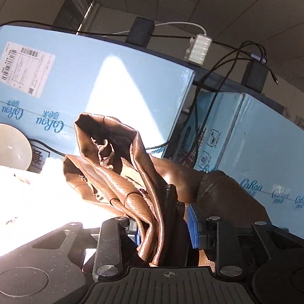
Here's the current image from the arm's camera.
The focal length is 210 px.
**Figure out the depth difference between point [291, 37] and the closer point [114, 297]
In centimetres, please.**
207.8 cm more distance.

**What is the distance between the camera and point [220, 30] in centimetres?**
About 303.8 cm from the camera.

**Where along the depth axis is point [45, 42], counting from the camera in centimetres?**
Approximately 27.9 cm.

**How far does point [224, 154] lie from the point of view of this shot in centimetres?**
29.7 cm or so.

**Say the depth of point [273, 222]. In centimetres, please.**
The camera is 35.9 cm from point [273, 222].

